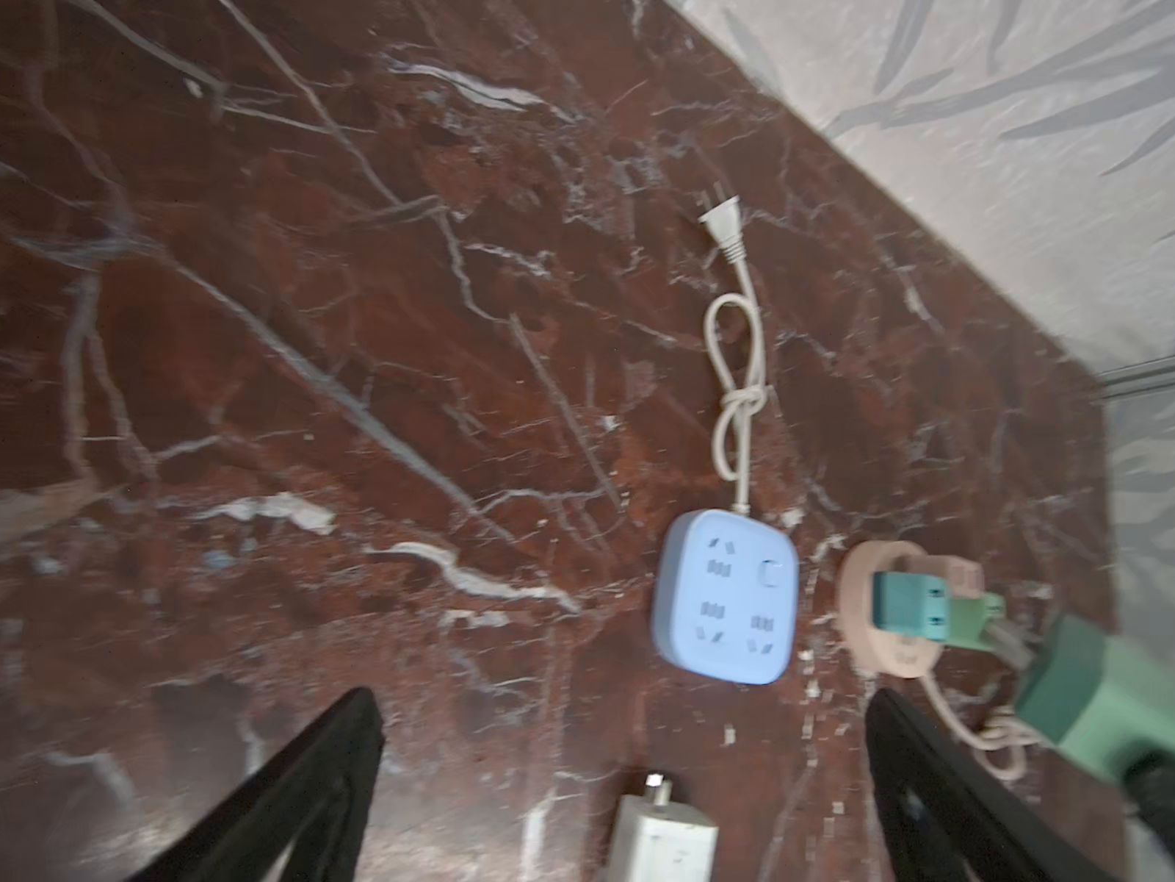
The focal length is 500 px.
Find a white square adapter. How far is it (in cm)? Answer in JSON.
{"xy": [664, 834], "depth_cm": 27.8}
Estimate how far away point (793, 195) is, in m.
0.471
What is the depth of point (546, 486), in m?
0.313
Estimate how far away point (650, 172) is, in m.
0.394
